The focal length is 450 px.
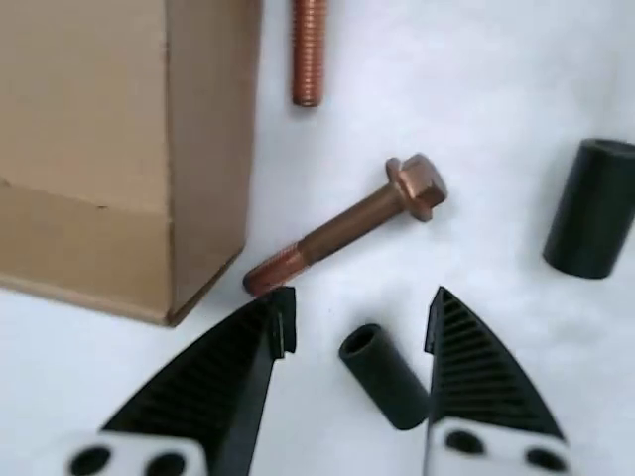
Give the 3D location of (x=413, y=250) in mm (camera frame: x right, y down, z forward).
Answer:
(32, 4, 150)

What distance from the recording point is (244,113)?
0.133 m

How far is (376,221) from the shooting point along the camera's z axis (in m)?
0.139

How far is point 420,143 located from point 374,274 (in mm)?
47

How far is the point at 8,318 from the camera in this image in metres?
0.208

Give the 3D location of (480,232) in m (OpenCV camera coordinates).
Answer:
(0.051, -0.002, 0.143)

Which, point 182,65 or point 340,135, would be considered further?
point 340,135

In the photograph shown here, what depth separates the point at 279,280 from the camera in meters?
0.157

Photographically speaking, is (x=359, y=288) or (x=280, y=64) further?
(x=359, y=288)

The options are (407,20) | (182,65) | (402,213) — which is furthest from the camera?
(402,213)

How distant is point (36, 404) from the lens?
0.741 feet

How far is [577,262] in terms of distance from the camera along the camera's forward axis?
4.83 inches

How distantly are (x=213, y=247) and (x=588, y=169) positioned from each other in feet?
0.337

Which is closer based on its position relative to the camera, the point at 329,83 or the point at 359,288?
the point at 329,83

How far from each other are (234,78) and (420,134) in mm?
57

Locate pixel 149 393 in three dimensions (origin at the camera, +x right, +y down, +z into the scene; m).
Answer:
(-0.034, 0.031, 0.090)

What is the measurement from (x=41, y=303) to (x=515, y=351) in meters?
0.196

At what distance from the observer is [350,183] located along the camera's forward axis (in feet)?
0.481

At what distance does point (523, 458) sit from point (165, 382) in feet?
0.225

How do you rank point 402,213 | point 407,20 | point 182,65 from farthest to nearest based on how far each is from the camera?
1. point 402,213
2. point 407,20
3. point 182,65

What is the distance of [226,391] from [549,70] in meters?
0.116

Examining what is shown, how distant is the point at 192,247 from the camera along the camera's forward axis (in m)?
0.115

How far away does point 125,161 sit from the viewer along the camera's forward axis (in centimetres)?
16.1
